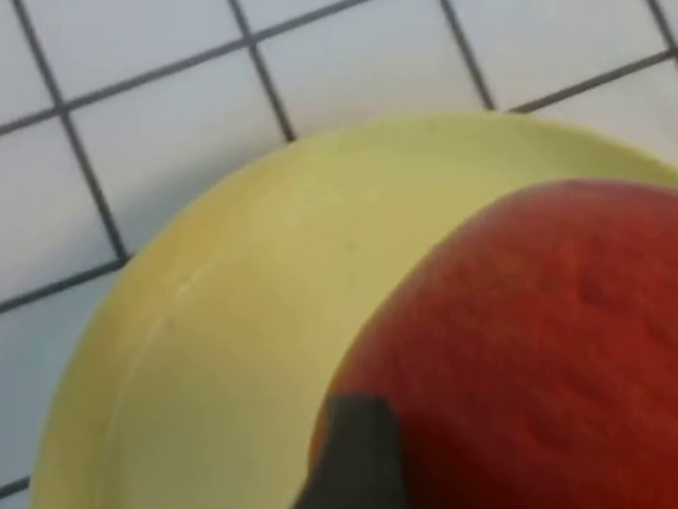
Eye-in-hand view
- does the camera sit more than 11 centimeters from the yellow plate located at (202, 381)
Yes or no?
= yes
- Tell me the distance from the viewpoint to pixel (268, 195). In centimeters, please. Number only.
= 23.8
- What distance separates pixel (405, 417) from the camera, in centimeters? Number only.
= 10.0
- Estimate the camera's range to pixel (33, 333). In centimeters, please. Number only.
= 24.5
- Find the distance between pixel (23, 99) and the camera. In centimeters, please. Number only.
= 25.4
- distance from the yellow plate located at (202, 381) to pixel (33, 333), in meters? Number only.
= 0.042
